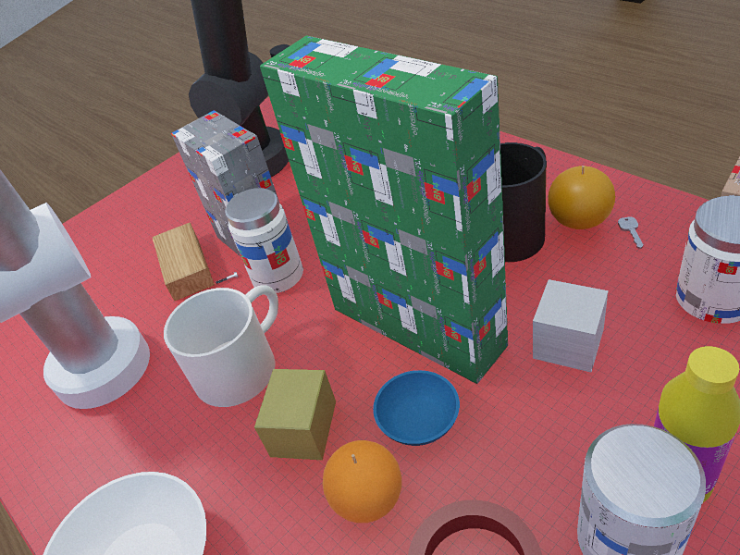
- Which is further off, the bottle @ <703, 409> or the jar @ <264, 239>?
- the jar
- Which one is closer to the lens, the spot at <223, 114> or the can @ <639, 493>, in this image?
- the can @ <639, 493>
- How much distance separates the camera from the mug @ <212, 330> in millimeters? Roughly is fine.
- 700mm
- How far off is the spot at <439, 468> from whoever took this picture in millimeters? Roughly is fine.
- 572mm
- Which would the camera see as farther away: the spot at <303, 375> or the spot at <605, 474>?
- the spot at <303, 375>
- Under 310mm from the camera, the spot at <70, 283>? Return a boolean.
- false
- Please give distance of the bottle @ <703, 409> from the spot at <303, 375>. Report lengths in millimeters. Roughly is fine.
- 330mm
- For the spot at <591, 107> and the spot at <287, 511>, which is farther from the camera?
- the spot at <591, 107>
